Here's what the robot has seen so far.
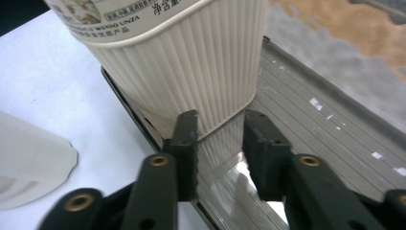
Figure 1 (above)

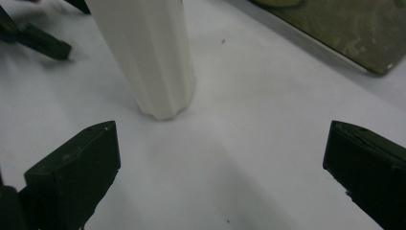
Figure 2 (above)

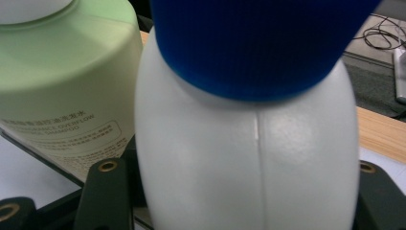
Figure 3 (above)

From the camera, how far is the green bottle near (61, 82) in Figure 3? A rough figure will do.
around 7 cm

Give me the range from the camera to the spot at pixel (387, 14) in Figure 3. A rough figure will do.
around 122 cm

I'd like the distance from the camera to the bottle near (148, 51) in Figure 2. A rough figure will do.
around 12 cm

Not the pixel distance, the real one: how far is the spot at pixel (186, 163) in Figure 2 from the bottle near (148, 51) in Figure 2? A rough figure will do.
around 8 cm

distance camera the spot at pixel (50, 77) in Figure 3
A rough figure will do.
around 7 cm

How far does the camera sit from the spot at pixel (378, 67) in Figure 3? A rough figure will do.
around 132 cm

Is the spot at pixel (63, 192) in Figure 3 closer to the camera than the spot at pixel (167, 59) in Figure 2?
no

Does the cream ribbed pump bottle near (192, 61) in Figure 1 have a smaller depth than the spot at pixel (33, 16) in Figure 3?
no

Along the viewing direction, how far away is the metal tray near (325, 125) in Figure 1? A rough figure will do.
around 17 cm

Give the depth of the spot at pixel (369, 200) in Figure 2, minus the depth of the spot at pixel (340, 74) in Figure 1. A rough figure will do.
-11 cm

